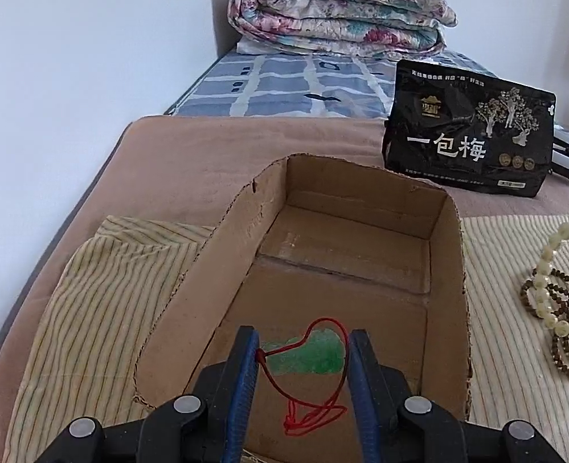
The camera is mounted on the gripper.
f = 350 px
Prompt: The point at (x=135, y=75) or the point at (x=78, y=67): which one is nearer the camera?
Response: point at (x=78, y=67)

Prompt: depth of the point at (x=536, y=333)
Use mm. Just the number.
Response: 243

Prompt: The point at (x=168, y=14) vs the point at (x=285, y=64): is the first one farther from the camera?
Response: No

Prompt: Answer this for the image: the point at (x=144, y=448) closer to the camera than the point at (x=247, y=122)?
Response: Yes

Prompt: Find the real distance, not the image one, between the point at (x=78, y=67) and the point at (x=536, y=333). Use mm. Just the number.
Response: 588

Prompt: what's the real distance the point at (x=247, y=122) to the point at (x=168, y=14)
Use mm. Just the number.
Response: 350

